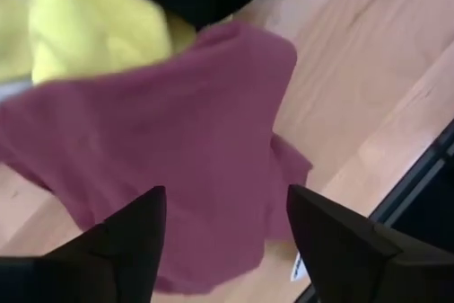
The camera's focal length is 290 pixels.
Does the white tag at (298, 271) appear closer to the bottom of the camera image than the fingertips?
Yes
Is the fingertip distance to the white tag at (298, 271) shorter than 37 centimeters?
Yes
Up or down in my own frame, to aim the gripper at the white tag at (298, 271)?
Down
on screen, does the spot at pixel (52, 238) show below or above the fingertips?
Below
